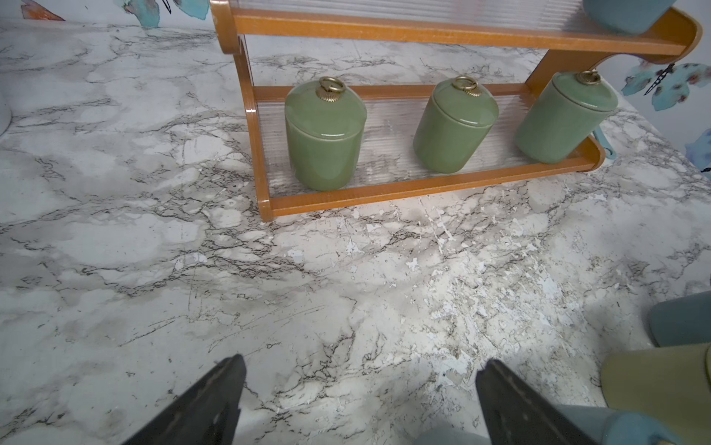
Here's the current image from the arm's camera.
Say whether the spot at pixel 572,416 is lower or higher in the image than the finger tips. lower
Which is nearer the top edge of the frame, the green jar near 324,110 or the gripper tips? the green jar near 324,110
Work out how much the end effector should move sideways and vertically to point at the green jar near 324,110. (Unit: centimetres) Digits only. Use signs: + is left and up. 2.9, 7.5
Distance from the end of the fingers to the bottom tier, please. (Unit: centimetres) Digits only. 25.9
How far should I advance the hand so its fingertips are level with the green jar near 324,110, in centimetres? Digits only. 16.7
